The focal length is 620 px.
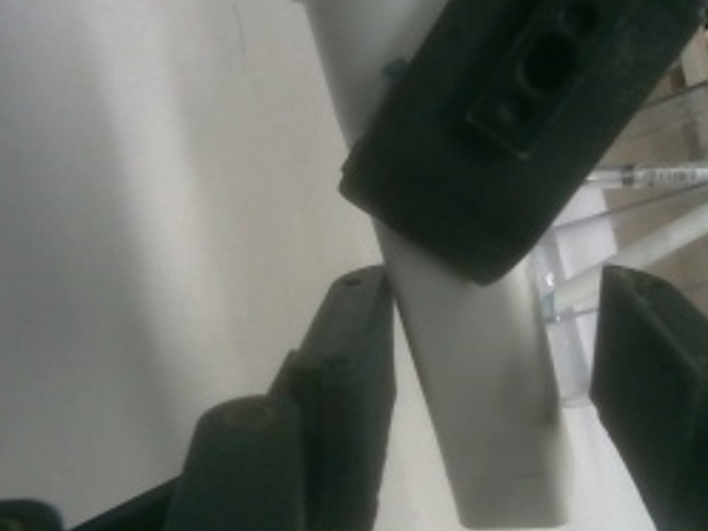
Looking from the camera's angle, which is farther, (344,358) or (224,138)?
(224,138)

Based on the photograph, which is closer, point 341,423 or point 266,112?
point 341,423

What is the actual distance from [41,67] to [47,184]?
0.02 m

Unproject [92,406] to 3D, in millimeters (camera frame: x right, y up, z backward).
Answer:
(-45, -24, -113)

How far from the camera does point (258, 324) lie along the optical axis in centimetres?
14.9

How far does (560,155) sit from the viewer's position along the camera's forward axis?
67mm

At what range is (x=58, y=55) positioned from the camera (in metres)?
0.13

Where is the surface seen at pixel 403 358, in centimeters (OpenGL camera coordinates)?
(1.6, -2.9, -19.1)

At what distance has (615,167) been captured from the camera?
26.7 cm

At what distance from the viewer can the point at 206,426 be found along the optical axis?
0.215 ft

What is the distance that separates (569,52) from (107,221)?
94 mm

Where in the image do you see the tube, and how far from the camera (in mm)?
(478, 401), 97 mm

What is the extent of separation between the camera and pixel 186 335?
0.434 feet

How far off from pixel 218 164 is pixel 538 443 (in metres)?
0.10

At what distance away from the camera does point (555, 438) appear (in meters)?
0.09

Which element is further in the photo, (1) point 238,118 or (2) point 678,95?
(2) point 678,95

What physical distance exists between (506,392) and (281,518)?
53mm

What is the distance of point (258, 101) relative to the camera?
169 mm
